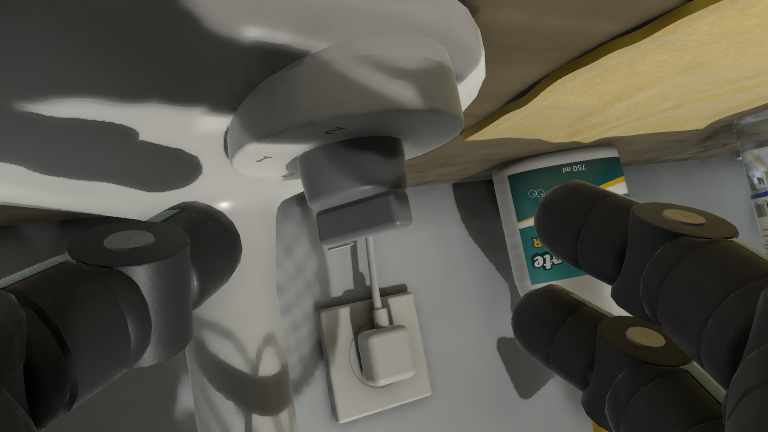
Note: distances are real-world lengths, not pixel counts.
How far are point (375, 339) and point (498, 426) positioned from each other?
158mm

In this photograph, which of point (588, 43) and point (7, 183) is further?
point (588, 43)

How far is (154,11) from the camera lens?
0.377 ft

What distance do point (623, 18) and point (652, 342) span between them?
0.420ft

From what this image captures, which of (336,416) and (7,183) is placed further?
(336,416)

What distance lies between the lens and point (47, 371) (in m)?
0.094

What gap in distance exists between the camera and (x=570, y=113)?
32.2cm

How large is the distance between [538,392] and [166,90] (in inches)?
18.52

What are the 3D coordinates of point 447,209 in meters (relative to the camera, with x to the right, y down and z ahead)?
(0.057, -0.006, 0.512)

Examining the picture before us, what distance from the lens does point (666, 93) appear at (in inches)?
12.52

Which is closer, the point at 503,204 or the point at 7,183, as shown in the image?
the point at 7,183

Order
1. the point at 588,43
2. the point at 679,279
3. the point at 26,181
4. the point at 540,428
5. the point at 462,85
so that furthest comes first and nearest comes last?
the point at 540,428
the point at 588,43
the point at 462,85
the point at 26,181
the point at 679,279

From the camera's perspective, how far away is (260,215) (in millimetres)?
198

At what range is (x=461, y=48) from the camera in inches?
6.56

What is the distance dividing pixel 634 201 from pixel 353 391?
33.3 centimetres

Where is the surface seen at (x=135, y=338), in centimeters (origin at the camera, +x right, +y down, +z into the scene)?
(-4.8, 2.4, 11.1)

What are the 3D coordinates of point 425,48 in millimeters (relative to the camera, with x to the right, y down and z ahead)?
(11, -44, 151)

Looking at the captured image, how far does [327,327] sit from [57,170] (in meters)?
0.286

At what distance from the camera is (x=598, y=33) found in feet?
0.714

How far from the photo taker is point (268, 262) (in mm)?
200

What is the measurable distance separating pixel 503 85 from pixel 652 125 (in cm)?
19.5

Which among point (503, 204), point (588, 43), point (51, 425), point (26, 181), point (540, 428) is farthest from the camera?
point (540, 428)

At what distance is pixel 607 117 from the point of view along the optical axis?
0.344 meters
